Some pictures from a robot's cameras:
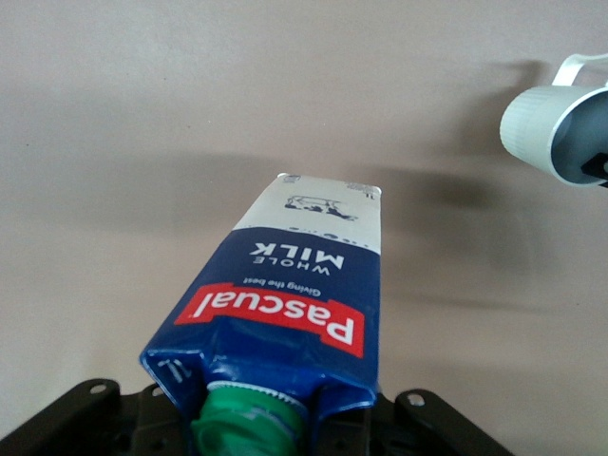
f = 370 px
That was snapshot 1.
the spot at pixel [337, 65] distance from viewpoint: 40.2 cm
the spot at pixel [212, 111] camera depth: 43.0 cm
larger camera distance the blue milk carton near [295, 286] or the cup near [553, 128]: the cup
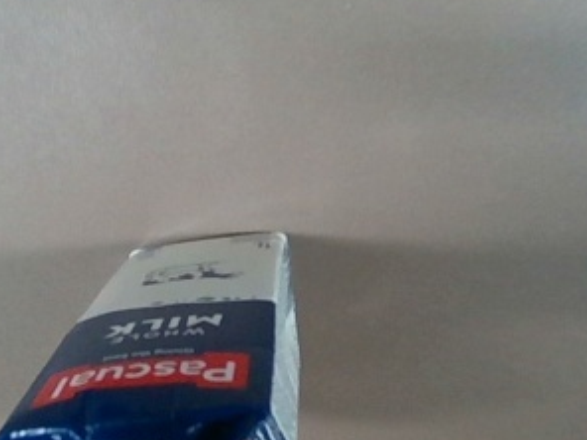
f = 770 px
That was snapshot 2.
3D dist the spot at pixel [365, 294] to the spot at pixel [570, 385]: 11.2 cm
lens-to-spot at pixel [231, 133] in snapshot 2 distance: 35.7 cm
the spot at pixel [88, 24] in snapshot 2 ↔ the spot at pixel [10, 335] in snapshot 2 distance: 15.7 cm
